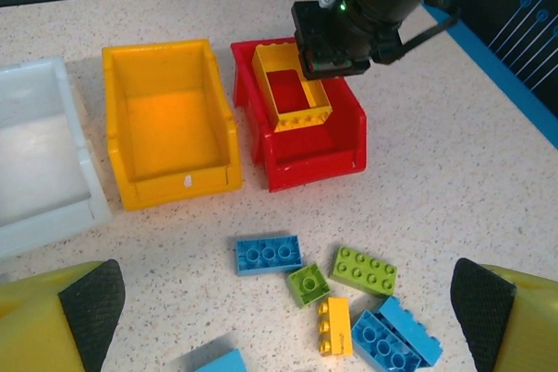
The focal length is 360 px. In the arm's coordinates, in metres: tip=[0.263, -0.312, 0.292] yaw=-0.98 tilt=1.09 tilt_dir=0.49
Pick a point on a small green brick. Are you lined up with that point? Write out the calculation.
Small green brick: at (358, 270)
Going straight down, the gripper lands at: (231, 361)
Error right in the image ~ 0.120 m
Error up in the image ~ 0.083 m
Image right, in the arm's axes = (cos(yaw), sin(yaw)) = (cos(-0.98), sin(-0.98)) = (0.557, -0.830)
Image up, in the arm's axes = (-sin(yaw), cos(yaw)) = (0.830, 0.557)
Move = error right * image right + error up * image up = 0.120 * (0.557, -0.830) + 0.083 * (0.830, 0.557) = (0.136, -0.053) m
New position = tip + move = (0.263, -0.312) + (0.136, -0.053) = (0.399, -0.365) m
Distance to move = sqrt(0.136**2 + (-0.053)**2) = 0.146 m
Lined up (within 0.02 m)? 0.146 >= 0.02, so no
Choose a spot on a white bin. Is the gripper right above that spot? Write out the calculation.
White bin: at (46, 197)
Going straight down, the gripper lands at: (231, 361)
Error right in the image ~ -0.205 m
Error up in the image ~ 0.145 m
Image right, in the arm's axes = (cos(yaw), sin(yaw)) = (cos(-0.98), sin(-0.98)) = (0.557, -0.830)
Image up, in the arm's axes = (-sin(yaw), cos(yaw)) = (0.830, 0.557)
Move = error right * image right + error up * image up = -0.205 * (0.557, -0.830) + 0.145 * (0.830, 0.557) = (0.006, 0.251) m
New position = tip + move = (0.263, -0.312) + (0.006, 0.251) = (0.269, -0.061) m
Distance to move = sqrt(0.006**2 + 0.251**2) = 0.251 m
Lined up (within 0.02 m)? 0.251 >= 0.02, so no
